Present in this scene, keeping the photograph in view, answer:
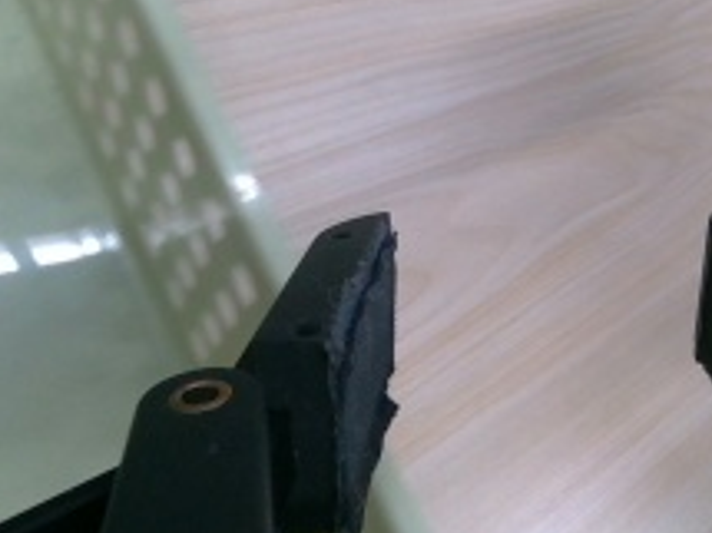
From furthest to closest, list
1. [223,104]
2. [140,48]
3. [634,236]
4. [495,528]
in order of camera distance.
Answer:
[634,236] > [223,104] > [495,528] > [140,48]

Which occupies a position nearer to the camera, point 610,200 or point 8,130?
point 8,130

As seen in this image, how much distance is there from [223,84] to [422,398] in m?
0.122

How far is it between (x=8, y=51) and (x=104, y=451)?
119 millimetres

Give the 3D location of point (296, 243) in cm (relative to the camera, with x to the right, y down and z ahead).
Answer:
(-1.8, -0.8, 23.6)

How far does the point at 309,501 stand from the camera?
0.076m

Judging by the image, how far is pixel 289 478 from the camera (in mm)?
76

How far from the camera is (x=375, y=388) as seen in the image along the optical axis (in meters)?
0.088

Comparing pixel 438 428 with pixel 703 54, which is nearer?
pixel 438 428

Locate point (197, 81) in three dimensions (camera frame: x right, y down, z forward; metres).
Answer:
(-0.031, -0.037, 0.150)

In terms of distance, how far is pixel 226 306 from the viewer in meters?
0.167

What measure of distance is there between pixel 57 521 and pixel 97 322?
15.0cm

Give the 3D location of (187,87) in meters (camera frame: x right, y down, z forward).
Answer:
(-0.033, -0.036, 0.149)

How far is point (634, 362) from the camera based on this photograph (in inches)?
10.28

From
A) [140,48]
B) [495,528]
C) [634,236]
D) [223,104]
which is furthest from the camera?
[634,236]

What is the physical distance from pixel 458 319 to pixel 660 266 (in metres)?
0.099

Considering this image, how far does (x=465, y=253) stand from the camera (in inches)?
10.01

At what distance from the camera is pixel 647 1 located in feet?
1.107

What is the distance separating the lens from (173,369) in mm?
212

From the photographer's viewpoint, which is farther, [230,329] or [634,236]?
[634,236]

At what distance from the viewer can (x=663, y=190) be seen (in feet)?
0.976

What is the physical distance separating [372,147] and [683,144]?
15.5 cm

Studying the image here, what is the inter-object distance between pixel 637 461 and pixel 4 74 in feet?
0.779
